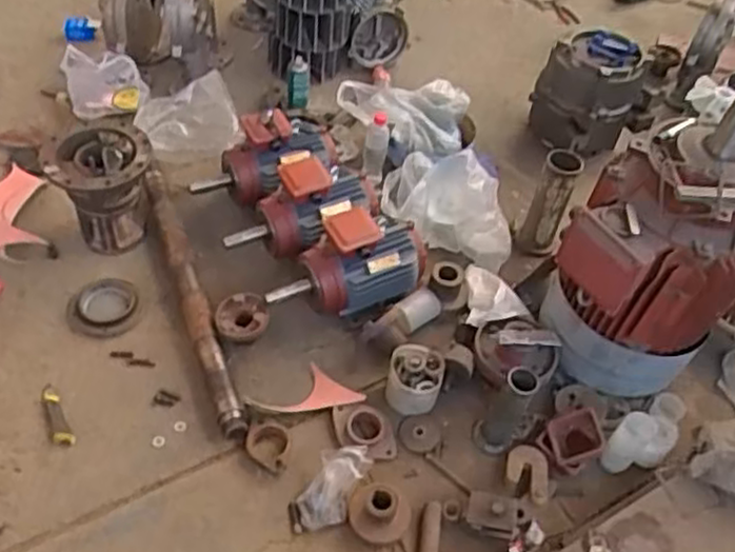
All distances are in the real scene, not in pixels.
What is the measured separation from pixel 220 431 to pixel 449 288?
24.66 inches

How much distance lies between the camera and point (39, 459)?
145.0cm

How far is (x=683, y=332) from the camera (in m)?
1.506

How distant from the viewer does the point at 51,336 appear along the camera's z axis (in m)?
1.635

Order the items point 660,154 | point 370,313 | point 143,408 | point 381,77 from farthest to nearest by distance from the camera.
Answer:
point 381,77 → point 370,313 → point 143,408 → point 660,154

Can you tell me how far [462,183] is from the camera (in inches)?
76.49

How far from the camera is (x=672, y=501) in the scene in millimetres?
1465

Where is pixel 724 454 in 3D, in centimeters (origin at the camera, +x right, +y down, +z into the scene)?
(68.7, 34.3, 144.5)

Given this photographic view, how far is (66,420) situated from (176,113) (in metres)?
0.951

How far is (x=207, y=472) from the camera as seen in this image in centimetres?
146.2

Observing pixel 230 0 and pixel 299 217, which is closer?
pixel 299 217

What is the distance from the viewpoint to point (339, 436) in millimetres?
1517

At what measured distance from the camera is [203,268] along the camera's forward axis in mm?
1853

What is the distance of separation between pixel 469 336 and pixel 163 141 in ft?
3.288

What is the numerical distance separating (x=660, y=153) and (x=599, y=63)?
2.612 feet

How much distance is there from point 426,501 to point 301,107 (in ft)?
4.122

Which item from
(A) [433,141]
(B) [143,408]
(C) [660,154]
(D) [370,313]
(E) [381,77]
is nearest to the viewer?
(C) [660,154]

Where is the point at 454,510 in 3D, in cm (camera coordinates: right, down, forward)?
(16.9, 45.6, 146.4)

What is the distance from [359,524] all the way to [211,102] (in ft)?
4.164

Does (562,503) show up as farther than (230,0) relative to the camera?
No

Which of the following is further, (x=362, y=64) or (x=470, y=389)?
(x=362, y=64)

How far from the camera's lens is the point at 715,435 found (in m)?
1.474

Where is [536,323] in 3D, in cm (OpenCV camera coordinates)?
(37.4, 10.6, 166.6)
